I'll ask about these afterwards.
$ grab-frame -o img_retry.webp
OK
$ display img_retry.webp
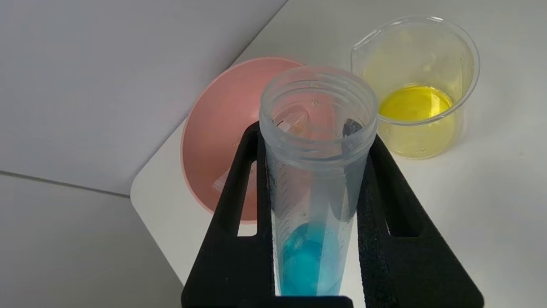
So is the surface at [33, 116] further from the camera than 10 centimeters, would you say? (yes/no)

Yes.

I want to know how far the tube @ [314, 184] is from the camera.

10.3 centimeters.

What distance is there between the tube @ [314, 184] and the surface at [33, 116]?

29.9 centimeters.

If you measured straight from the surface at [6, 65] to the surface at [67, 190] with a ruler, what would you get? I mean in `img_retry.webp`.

16.1 centimeters.

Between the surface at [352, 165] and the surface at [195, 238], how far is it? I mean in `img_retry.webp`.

31.4 centimeters.

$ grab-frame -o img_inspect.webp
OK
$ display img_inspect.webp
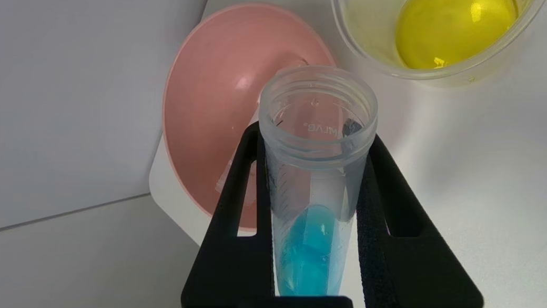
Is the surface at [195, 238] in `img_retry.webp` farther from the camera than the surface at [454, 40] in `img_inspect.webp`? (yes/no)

Yes.

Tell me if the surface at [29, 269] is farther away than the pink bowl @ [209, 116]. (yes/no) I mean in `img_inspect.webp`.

Yes.

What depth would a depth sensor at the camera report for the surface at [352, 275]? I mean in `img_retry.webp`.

30.6 centimeters.

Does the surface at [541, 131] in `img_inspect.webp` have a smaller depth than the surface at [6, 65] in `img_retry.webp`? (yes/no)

Yes.

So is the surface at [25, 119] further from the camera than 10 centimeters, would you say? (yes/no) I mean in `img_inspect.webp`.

Yes.

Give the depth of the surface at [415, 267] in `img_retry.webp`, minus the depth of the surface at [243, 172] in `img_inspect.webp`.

-3.4 centimeters.

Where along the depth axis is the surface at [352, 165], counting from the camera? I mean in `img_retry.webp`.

10.1 centimeters.

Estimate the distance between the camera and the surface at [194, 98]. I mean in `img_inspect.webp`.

27.5 centimeters.

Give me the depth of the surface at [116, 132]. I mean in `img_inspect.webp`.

32.7 centimeters.

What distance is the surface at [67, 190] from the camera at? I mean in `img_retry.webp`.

37.6 centimeters.

